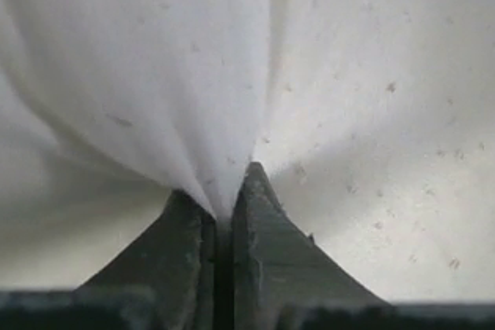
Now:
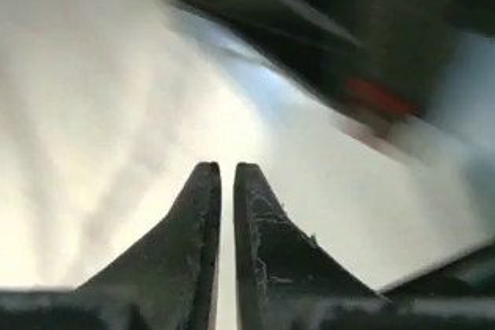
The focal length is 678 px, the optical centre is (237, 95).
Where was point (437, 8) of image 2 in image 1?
moved
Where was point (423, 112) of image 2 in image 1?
moved
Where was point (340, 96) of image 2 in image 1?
moved
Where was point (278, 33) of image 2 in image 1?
moved
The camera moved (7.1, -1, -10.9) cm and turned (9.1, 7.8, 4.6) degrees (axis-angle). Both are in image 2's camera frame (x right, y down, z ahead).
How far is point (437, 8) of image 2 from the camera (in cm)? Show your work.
Match in image 1: it moved, so can't triangulate
Depth ≈ 12.9 cm
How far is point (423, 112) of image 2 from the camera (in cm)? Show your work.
Match in image 1: it moved, so can't triangulate
Depth ≈ 14.4 cm
